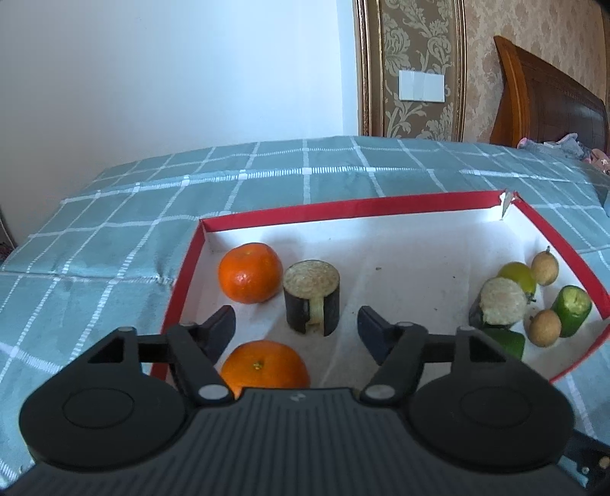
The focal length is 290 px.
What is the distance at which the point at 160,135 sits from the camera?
66.4cm

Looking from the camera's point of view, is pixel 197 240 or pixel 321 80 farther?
pixel 321 80

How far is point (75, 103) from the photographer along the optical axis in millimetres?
529

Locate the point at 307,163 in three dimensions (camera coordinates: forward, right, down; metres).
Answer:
(0.415, 0.014, -0.117)

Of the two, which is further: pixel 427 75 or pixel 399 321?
pixel 427 75

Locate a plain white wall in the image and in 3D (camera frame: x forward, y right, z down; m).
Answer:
(171, 76), at (0.589, -0.322, -0.421)

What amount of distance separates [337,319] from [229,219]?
0.12 m

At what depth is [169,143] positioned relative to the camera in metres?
0.68

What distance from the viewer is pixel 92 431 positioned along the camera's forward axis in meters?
0.04

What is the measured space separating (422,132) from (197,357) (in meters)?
0.87

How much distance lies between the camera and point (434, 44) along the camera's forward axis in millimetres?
608

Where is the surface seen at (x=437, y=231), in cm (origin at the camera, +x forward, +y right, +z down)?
(24.3, 13.0, -0.9)

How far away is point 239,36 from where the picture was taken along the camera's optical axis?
578mm

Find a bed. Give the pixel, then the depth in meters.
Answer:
(266, 183), 0.364 meters

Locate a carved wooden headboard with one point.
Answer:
(552, 102)

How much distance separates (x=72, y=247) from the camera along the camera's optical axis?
27.1 centimetres

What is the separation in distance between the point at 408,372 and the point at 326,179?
31.6 cm

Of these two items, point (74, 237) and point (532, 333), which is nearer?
point (532, 333)

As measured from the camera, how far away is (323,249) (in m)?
0.24

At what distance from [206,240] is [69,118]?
28.47 inches

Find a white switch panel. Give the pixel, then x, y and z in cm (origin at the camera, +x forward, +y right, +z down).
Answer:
[421,87], at (67.5, 35.6, -44.2)
